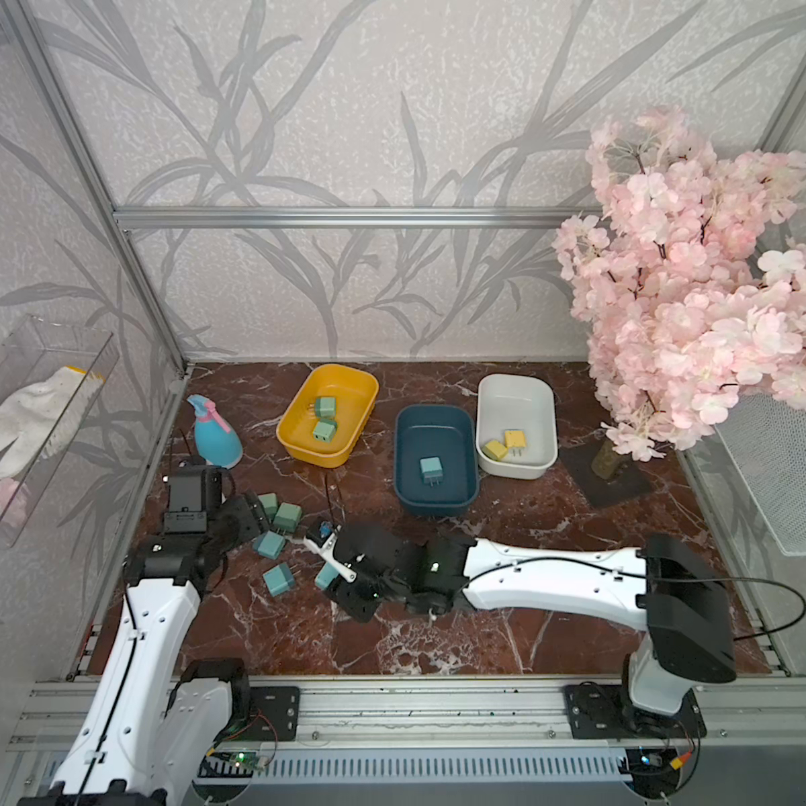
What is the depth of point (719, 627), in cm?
46.2
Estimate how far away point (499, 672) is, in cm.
79.0
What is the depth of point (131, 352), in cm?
106.9
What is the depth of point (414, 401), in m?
1.164
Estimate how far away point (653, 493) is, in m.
1.002
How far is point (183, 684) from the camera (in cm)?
63.8
